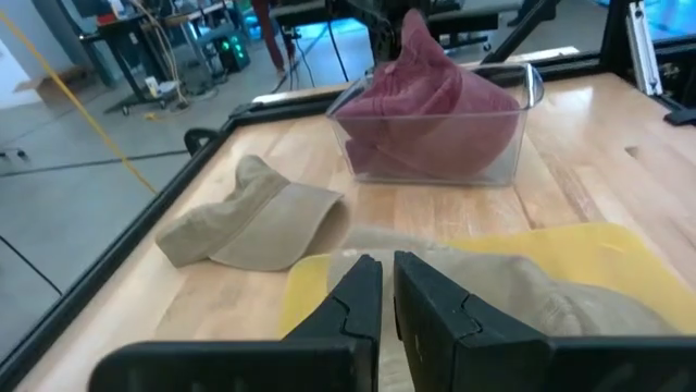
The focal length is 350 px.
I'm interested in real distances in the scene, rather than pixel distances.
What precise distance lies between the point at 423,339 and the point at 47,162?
444.9 cm

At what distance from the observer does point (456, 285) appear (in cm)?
8.0

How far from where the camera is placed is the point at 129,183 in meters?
2.639

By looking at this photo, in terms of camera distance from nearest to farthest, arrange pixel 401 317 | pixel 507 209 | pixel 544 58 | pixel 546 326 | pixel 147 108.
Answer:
pixel 401 317 < pixel 546 326 < pixel 507 209 < pixel 544 58 < pixel 147 108

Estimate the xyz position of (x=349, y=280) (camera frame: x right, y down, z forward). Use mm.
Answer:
(0, 19, 84)

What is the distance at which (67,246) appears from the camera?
209.6cm

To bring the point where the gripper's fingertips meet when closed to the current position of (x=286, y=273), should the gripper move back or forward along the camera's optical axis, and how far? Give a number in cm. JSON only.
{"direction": "forward", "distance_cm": 26.8}

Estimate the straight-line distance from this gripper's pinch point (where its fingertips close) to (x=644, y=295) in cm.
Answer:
22.3

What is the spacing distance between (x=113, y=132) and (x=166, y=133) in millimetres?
857

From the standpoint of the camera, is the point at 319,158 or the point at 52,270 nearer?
the point at 319,158

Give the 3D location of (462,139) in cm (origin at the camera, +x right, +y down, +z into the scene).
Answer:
(12.7, -6.8, 39.9)

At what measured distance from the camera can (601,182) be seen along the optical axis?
39.1 cm

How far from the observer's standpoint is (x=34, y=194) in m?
2.842

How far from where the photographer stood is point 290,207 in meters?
0.397

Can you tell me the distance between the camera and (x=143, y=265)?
439mm

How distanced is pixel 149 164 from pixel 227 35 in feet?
7.941

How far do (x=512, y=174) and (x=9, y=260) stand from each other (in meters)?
2.836

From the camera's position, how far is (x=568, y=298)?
193 millimetres

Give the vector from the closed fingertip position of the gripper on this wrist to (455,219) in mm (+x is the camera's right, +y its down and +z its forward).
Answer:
(106, 3, 283)

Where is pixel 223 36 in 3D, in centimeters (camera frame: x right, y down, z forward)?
(-161.9, -206.9, 443.9)

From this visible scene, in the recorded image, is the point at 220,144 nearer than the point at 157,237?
No

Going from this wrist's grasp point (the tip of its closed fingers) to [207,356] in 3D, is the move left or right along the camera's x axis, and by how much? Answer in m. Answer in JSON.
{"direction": "left", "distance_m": 0.025}

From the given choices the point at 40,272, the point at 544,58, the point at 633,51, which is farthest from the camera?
the point at 40,272

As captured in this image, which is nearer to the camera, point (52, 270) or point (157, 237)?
point (157, 237)

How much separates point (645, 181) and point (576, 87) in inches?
11.14

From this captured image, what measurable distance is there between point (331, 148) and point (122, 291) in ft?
1.169

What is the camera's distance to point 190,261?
1.377 feet
